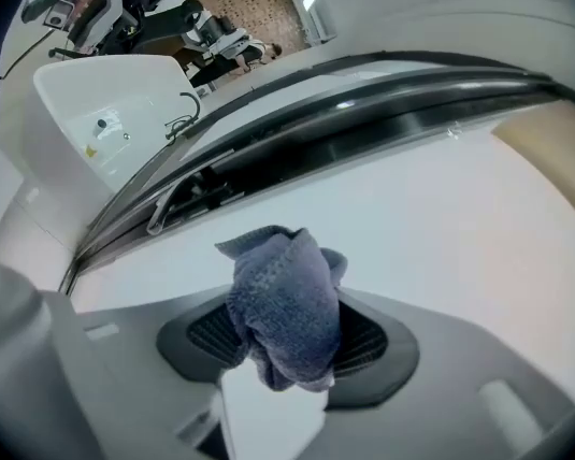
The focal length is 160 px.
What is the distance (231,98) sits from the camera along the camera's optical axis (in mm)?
1906

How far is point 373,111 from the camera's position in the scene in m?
0.19

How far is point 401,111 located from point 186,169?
0.42 metres

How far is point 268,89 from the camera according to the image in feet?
4.28

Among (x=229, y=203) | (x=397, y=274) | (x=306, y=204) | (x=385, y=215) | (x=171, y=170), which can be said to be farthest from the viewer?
(x=171, y=170)

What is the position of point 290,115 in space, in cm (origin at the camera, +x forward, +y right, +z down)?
(23.6, 0.6, -19.7)

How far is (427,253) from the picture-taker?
104mm

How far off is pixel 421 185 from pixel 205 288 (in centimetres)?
25.9

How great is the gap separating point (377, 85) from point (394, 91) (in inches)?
1.42

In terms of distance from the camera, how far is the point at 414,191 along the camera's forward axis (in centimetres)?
13.6

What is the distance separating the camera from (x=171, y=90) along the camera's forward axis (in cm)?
99.2

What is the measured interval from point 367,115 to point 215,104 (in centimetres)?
277.8

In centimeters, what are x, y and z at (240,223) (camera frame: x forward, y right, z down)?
(21.0, -6.3, -0.9)

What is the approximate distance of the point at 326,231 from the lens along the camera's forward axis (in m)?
0.15

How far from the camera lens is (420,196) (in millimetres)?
130

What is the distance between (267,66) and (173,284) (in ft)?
9.63

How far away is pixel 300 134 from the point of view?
0.22 m

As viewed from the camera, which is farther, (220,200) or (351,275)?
(220,200)

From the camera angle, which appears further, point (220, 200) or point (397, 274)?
point (220, 200)

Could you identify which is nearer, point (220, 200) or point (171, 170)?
point (220, 200)

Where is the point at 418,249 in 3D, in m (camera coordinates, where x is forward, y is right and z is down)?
(0.109, 0.104, 0.019)

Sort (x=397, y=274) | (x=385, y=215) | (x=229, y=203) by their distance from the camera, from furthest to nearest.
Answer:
(x=229, y=203)
(x=385, y=215)
(x=397, y=274)

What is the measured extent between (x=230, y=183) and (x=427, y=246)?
0.27m
